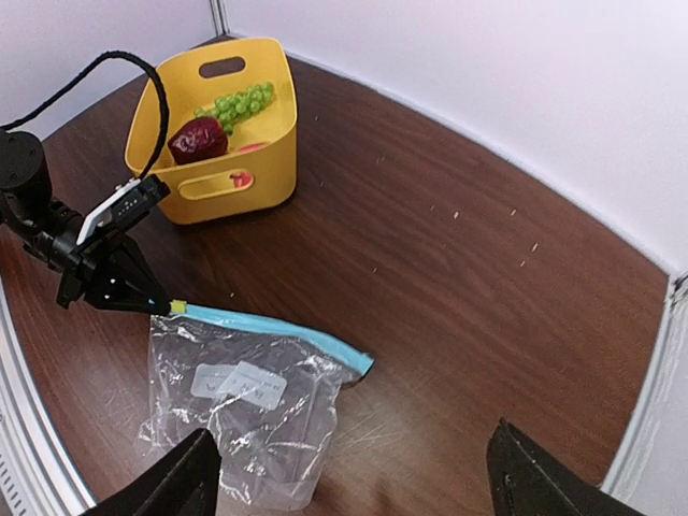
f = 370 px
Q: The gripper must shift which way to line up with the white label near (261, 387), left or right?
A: left
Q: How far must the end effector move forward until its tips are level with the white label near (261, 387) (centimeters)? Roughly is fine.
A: 19 centimeters
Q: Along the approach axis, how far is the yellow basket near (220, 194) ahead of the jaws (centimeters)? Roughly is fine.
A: 33 centimeters
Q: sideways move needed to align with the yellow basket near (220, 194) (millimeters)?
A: left 150 millimeters
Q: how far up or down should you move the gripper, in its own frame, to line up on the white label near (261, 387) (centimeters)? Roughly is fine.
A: down 17 centimeters
